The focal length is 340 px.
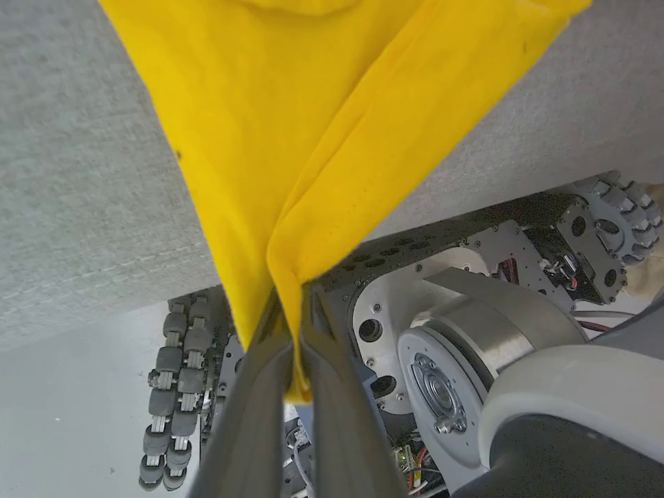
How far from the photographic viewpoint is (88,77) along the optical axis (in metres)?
0.081

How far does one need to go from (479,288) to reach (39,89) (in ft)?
1.059

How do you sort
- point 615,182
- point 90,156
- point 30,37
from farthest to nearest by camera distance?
1. point 615,182
2. point 90,156
3. point 30,37

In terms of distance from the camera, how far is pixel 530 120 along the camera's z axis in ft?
0.522

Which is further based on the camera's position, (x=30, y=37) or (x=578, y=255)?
(x=578, y=255)

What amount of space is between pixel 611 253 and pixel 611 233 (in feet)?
0.098

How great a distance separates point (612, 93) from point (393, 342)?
0.268m

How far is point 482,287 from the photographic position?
12.48 inches

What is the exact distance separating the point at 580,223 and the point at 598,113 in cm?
27.1

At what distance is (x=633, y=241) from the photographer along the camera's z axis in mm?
411

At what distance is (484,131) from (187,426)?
32.2 cm

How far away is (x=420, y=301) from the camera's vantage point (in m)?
0.364

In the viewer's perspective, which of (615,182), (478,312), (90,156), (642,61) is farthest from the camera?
(615,182)

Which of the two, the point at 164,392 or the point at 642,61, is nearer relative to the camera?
the point at 642,61

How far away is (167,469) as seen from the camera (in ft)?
1.027

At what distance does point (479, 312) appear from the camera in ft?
0.943

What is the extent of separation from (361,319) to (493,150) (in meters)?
0.217

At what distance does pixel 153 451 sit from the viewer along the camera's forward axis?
0.976 ft

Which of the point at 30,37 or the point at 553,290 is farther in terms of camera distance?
the point at 553,290

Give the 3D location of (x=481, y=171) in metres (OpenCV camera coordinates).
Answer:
(0.075, -0.039, 0.175)

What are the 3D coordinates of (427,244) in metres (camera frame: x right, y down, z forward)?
(0.099, -0.005, 0.367)

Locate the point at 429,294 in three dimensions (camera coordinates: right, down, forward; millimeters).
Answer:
(101, 48, 365)

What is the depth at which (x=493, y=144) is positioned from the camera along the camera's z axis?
16.3 centimetres
